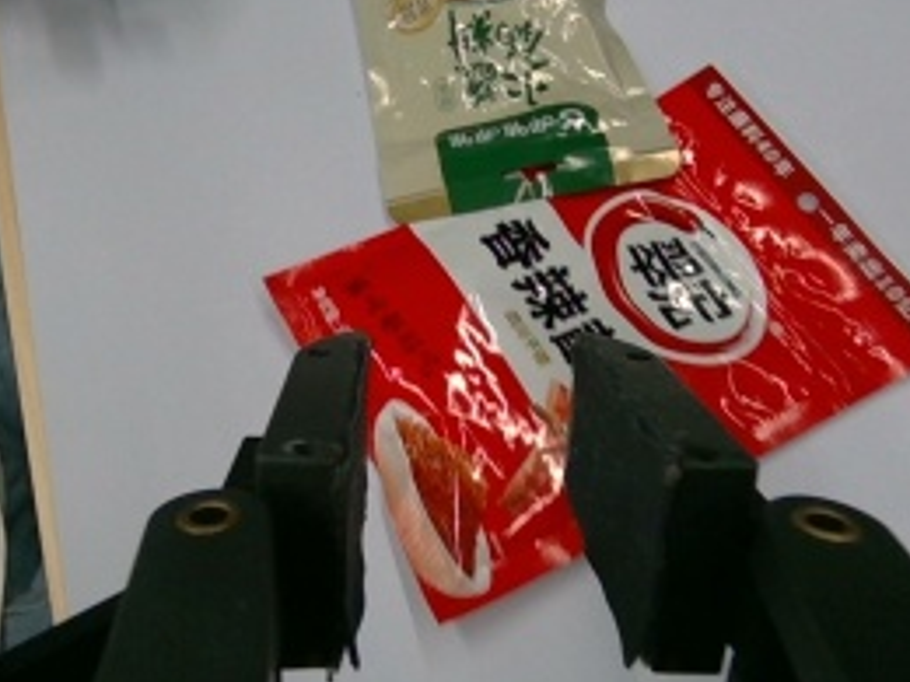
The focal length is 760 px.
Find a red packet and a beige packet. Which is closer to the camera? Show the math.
Red packet: at (705, 292), depth ≈ 31.3 cm
Beige packet: at (502, 64), depth ≈ 36.4 cm
Comparison: 31.3 < 36.4
Answer: red packet
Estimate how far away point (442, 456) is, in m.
0.28
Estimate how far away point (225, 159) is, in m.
0.36
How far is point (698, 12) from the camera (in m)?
0.38
